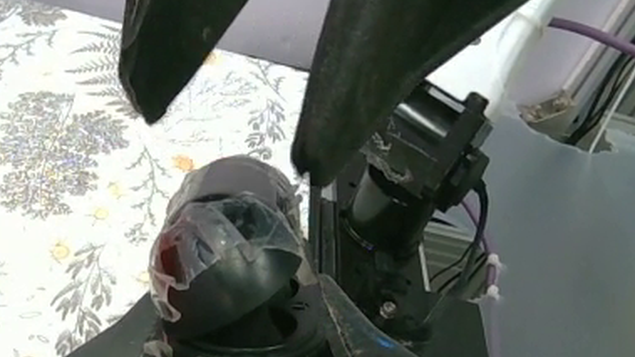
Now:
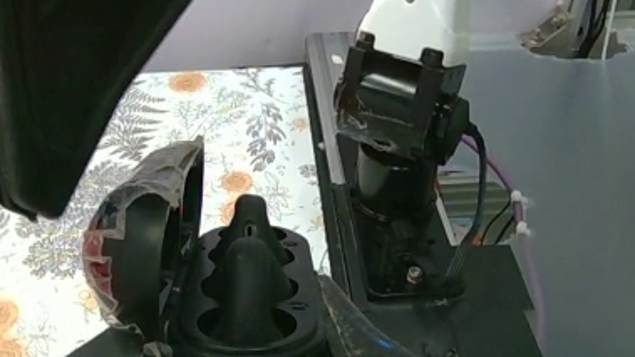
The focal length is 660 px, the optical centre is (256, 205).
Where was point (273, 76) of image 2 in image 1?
[284, 75]
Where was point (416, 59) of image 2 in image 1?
[459, 100]
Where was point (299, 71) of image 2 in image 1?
[306, 77]
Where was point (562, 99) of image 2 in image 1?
[547, 179]
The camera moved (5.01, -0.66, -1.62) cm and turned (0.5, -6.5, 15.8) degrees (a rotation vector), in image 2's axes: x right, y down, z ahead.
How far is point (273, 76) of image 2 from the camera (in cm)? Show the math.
Same point in image 1: (284, 75)
Lens distortion: small
With the camera's turn undone = (284, 75) rotated by (-0.5, 6.5, -15.8) degrees = (322, 67)
Disparity in x = 322 − 273 = 49 px
Pixels from centre = 322 − 256 = 66 px
Depth = (focal length × move right − pixels from centre × move ahead) ÷ disparity = (660 × 5.01 − 66 × (-1.62)) ÷ 49 = (3306.6 − (-106.92)) ÷ 49 = 3413.52 ÷ 49 = 69.7 cm
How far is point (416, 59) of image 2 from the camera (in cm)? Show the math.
Same point in image 1: (459, 100)
Lens distortion: small
With the camera's turn undone = (459, 100) rotated by (-0.5, 6.5, -15.8) degrees = (505, 38)
Disparity in x = 505 − 416 = 89 px
Pixels from centre = 505 − 256 = 249 px
Depth = (focal length × move right − pixels from centre × move ahead) ÷ disparity = (660 × 5.01 − 249 × (-1.62)) ÷ 89 = (3306.6 − (-403.38)) ÷ 89 = 3709.98 ÷ 89 = 41.7 cm
